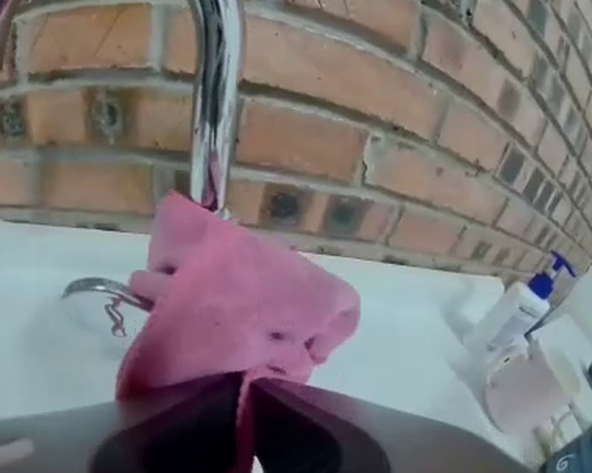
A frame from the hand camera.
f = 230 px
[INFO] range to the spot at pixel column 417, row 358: 239 mm
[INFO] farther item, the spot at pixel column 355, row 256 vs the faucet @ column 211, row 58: The spot at pixel column 355, row 256
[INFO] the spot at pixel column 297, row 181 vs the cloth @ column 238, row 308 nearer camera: The cloth @ column 238, row 308
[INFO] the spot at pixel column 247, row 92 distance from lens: 161 mm
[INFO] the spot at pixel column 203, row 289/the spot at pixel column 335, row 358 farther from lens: The spot at pixel column 335, row 358
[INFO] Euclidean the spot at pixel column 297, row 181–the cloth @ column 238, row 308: 146 mm
